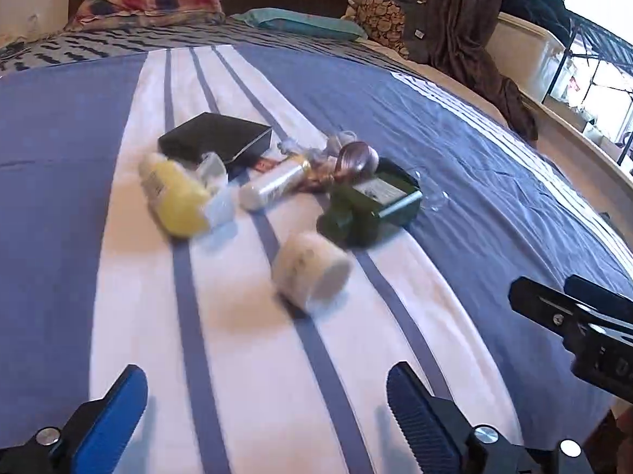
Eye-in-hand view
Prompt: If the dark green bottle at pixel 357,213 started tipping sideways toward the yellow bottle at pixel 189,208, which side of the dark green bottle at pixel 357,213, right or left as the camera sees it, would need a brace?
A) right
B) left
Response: B

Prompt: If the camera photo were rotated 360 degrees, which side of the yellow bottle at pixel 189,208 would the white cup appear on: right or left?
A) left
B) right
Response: B

